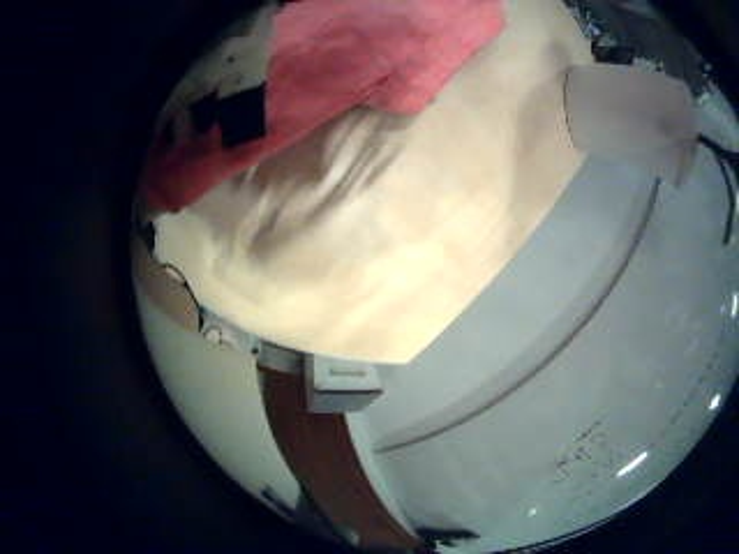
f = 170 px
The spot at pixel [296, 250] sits 5.3 in from the camera.
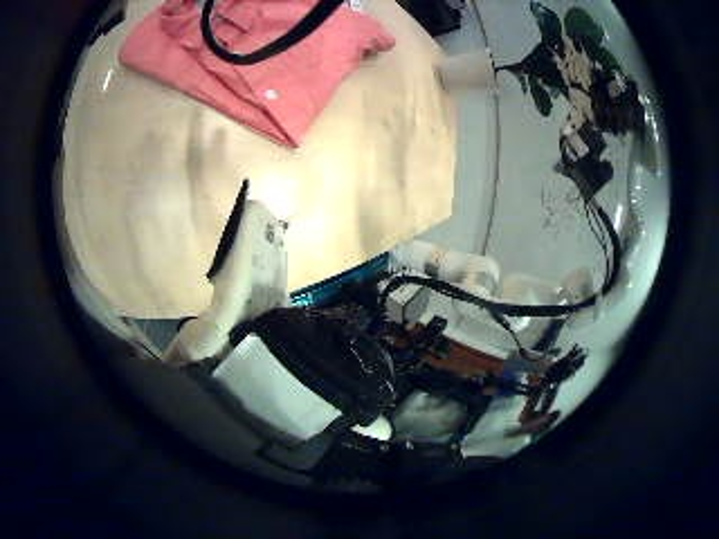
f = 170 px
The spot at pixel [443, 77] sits 21.8 in from the camera.
